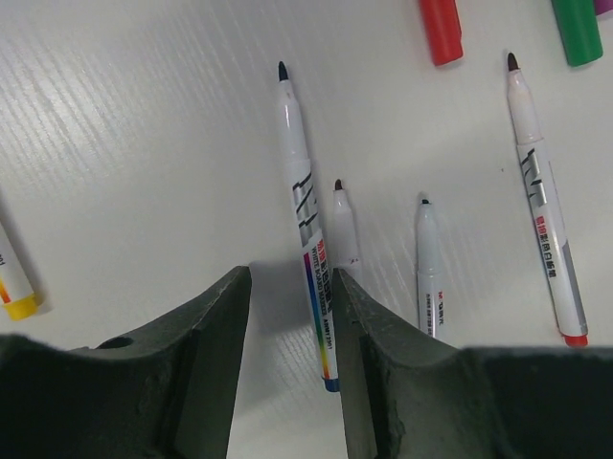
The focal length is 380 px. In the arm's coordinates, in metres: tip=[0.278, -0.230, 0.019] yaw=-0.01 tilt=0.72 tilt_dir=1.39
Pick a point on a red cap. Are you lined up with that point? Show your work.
Red cap: pixel (442, 48)
Going straight down, the gripper lands at: (307, 277)
Offset right in the image ≈ 0.050 m
Offset up in the image ≈ 0.087 m
Image right, in the arm's axes = (cos(yaw), sin(yaw)) = (cos(-0.01), sin(-0.01)) = (1.000, -0.010)
Image up, in the arm's axes = (-sin(yaw), cos(yaw)) = (0.010, 1.000)
Move = offset right × image right + offset up × image up = 0.050 × (1.000, -0.010) + 0.087 × (0.010, 1.000) = (0.051, 0.086) m
New position = tip + move = (0.278, -0.230) + (0.051, 0.086) = (0.329, -0.144) m
Length of the move = √(0.051² + 0.086²) = 0.100 m
Lined up (within 0.02 m)? 0.100 ≥ 0.02, so no
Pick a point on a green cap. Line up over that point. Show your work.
Green cap: pixel (573, 18)
Going straight down, the gripper lands at: (307, 277)
Offset right in the image ≈ 0.102 m
Offset up in the image ≈ 0.099 m
Image right, in the arm's axes = (cos(yaw), sin(yaw)) = (cos(-0.01), sin(-0.01)) = (1.000, -0.010)
Image up, in the arm's axes = (-sin(yaw), cos(yaw)) = (0.010, 1.000)
Move = offset right × image right + offset up × image up = 0.102 × (1.000, -0.010) + 0.099 × (0.010, 1.000) = (0.103, 0.098) m
New position = tip + move = (0.278, -0.230) + (0.103, 0.098) = (0.381, -0.132) m
Length of the move = √(0.103² + 0.098²) = 0.142 m
Lined up before the move (within 0.02 m)? 0.142 ≥ 0.02, so no
